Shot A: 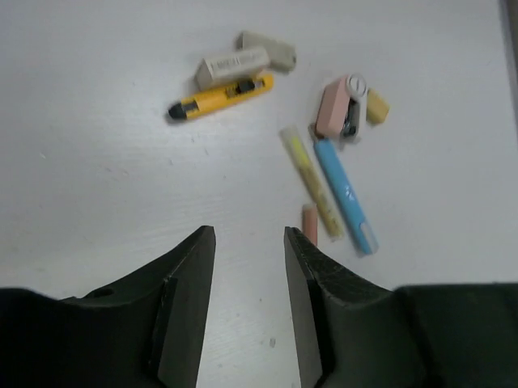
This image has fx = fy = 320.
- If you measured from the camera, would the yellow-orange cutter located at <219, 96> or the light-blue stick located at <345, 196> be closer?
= yellow-orange cutter
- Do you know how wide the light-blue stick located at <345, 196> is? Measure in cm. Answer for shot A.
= 2.0
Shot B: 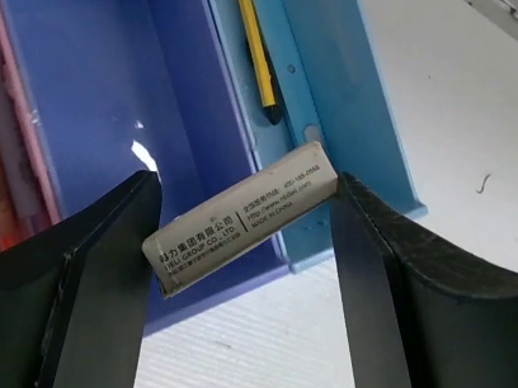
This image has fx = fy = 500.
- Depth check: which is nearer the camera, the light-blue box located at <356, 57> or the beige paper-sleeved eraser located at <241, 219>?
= beige paper-sleeved eraser
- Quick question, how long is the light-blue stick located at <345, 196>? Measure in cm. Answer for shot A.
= 12.4
